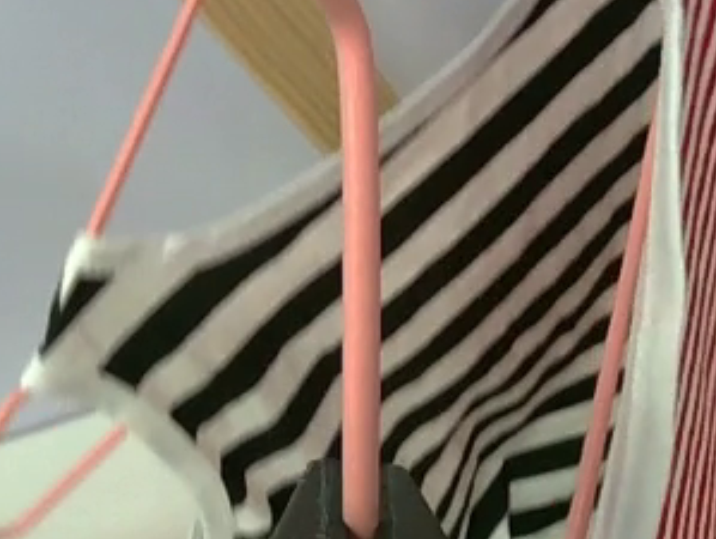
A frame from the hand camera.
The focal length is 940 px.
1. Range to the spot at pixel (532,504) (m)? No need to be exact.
Approximately 0.57 metres.
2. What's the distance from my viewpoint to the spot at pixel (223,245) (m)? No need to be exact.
Approximately 0.33 metres.
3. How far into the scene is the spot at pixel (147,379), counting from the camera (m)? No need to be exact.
Approximately 0.33 metres.
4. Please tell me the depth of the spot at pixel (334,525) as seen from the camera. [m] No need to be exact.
Approximately 0.11 metres.
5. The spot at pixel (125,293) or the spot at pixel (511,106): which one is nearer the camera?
The spot at pixel (125,293).
